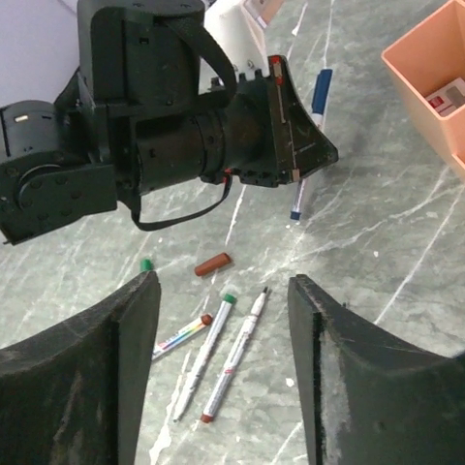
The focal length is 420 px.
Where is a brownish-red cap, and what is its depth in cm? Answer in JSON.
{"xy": [212, 264], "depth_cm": 44.2}
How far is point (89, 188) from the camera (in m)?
0.25
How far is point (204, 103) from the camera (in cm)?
28.2
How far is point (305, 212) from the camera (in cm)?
41.0
